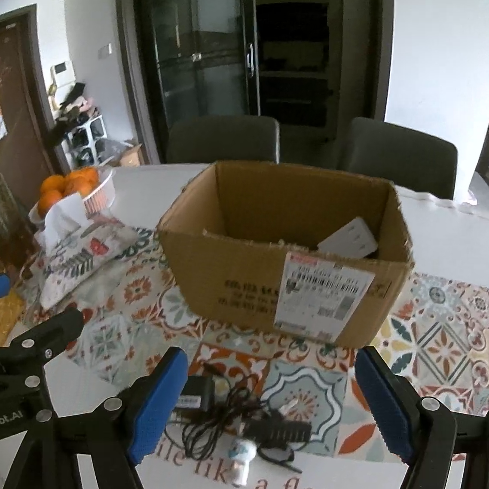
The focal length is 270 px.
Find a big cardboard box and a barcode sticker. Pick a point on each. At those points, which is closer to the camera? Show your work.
Big cardboard box: pixel (244, 213), depth ≈ 37.3 cm
Barcode sticker: pixel (321, 293), depth ≈ 23.8 cm
Depths: 23.8 < 37.3
Answer: barcode sticker
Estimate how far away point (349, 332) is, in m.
0.278
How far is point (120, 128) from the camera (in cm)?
145.6
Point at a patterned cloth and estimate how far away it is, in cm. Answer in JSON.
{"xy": [481, 349], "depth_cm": 28.9}
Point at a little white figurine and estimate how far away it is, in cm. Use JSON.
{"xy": [242, 450], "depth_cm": 21.2}
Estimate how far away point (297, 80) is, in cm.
131.4
